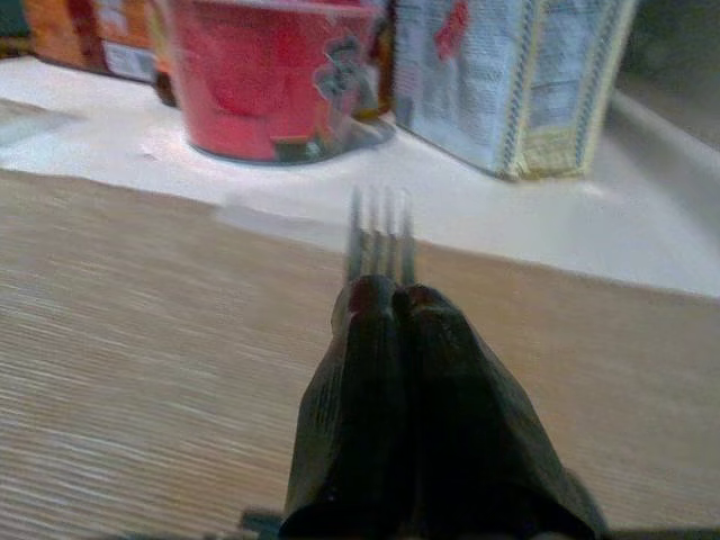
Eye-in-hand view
Operator: In three-dimensional space, how far apart are the spot at pixel (566, 128) and the spot at pixel (462, 273), in mm?
Robot: 160 mm
Operator: Let me know whether the spot at pixel (204, 294) is farther from the camera than 300 mm.
Robot: no
Operator: Which is closer to the camera if you compare the spot at pixel (635, 165) and the spot at pixel (480, 210)?
Robot: the spot at pixel (480, 210)
Operator: How far off is the spot at pixel (566, 128) from whoever took this picture, in mm?
Robot: 278 mm
Operator: Report the depth value at the spot at pixel (462, 273). Report lengths in mm.
Robot: 176 mm
Operator: In this picture, how far from the camera is the spot at pixel (82, 196), in mm?
Robot: 201 mm
Operator: How far is it from the spot at pixel (480, 210) over to the spot at pixel (635, 165), in mm?
Robot: 157 mm
Operator: I want to know how far the spot at pixel (411, 162) is from the camera. Report lengths in mm.
Robot: 296 mm
